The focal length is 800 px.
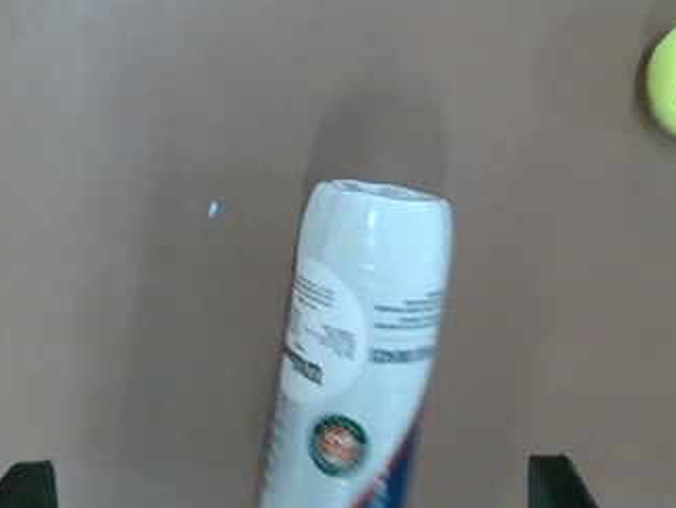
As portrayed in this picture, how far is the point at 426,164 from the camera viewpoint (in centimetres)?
43.1

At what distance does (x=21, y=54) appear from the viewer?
1.233 feet

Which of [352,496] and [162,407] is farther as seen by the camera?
[162,407]

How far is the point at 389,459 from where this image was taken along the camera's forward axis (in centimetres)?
38.6

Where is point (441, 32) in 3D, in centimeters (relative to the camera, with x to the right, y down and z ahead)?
(5.5, -11.8, 41.5)

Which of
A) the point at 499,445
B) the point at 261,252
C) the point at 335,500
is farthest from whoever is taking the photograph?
the point at 499,445

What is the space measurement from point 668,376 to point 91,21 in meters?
0.390

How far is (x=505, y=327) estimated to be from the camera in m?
0.464

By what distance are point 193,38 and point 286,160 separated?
0.077 meters

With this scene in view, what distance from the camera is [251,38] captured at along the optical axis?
396 mm

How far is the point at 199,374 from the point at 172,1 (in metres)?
0.194

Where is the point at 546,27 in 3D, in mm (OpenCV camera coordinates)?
(114, -124, 426)

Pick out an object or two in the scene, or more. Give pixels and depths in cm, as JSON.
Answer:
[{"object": "can", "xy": [352, 405], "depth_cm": 37.7}]

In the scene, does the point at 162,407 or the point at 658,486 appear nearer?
the point at 162,407

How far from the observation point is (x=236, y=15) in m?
0.392

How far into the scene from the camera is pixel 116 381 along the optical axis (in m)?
0.424

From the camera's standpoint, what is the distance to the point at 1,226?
39.3 cm

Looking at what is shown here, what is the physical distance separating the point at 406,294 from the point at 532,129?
5.31 inches
